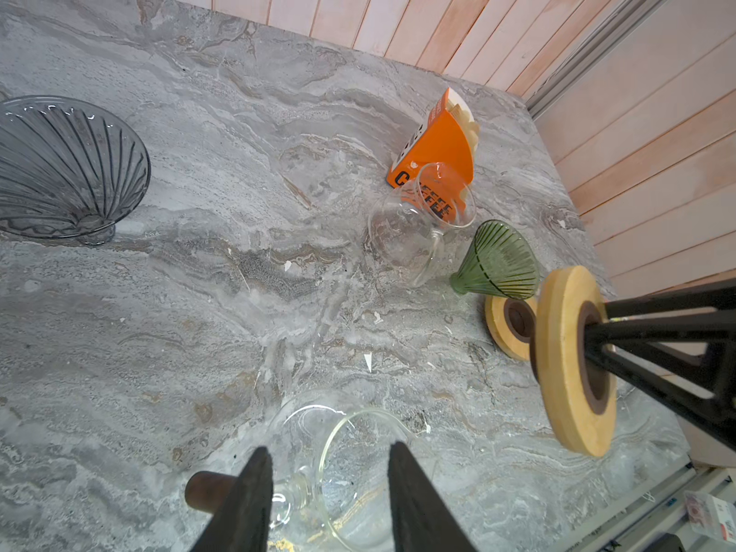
Measured in 3D, the distance from the surface at (x=669, y=79) to the orange pack @ (x=436, y=138) is 52.6 cm.
The surface at (x=75, y=453) appears at a camera distance of 19.8 cm.
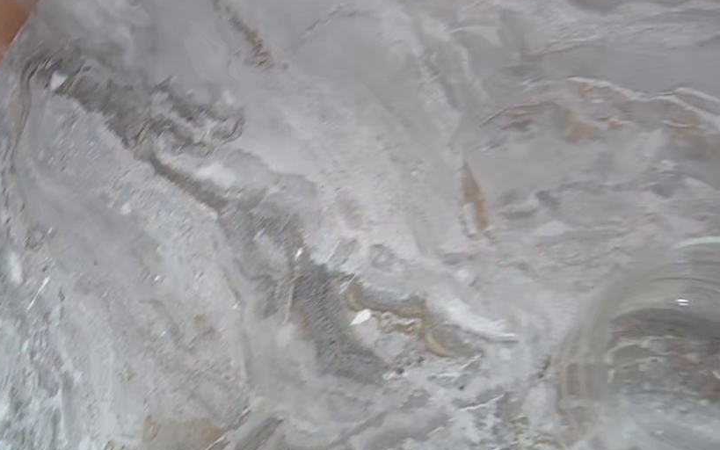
Measured in 3D, the distance from the surface at (x=367, y=309) to the surface at (x=260, y=310) is 7.3 cm.
The surface at (x=367, y=309) appears at a camera distance of 35.8 cm.
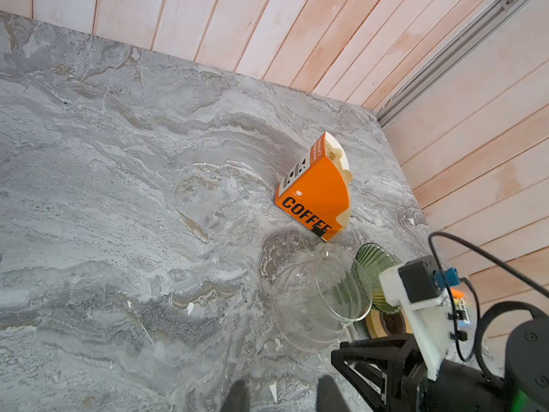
Measured in 3D, the distance from the surface at (x=346, y=174) to the orange COFFEE filter box @ (x=315, y=191) is 4.8 cm.
The surface at (x=346, y=174) appears at a camera distance of 43.7 cm.
